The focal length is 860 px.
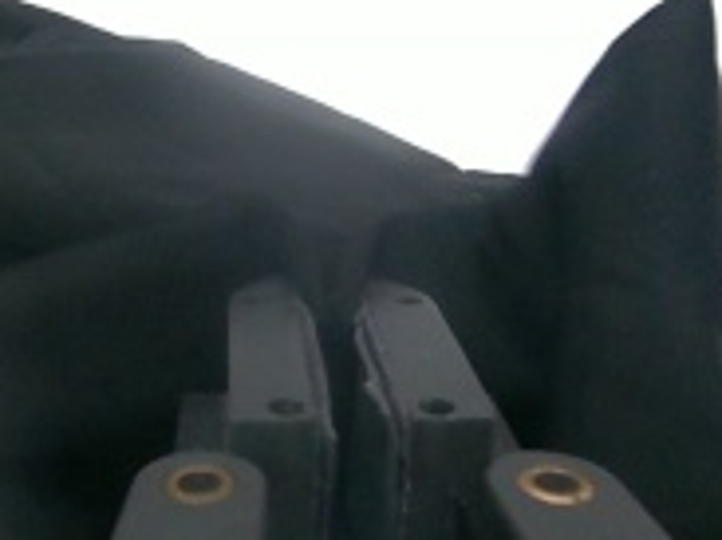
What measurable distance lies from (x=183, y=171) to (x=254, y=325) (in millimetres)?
58

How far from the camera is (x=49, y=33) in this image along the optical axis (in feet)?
0.545

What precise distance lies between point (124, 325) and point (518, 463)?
0.222 feet

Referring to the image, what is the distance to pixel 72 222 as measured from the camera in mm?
135

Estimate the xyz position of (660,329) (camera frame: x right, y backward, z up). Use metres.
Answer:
(0.040, -0.123, -0.008)

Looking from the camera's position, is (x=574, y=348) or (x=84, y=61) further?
(x=84, y=61)

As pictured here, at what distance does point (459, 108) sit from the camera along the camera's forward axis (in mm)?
205

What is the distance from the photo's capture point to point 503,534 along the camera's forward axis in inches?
2.64

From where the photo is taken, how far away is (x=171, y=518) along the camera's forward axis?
6.4 centimetres

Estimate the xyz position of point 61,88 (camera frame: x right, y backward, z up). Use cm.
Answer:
(-5.6, -15.6, 3.4)

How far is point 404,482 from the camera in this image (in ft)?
0.253

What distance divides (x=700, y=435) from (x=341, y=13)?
0.493 feet

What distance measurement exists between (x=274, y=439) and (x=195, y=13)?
0.570 ft

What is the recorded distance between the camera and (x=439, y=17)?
226 mm

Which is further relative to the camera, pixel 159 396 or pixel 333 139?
pixel 333 139

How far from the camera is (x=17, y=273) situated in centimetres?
12.7

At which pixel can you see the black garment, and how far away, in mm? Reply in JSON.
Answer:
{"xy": [9, 199], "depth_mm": 137}

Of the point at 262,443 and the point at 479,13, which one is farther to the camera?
the point at 479,13
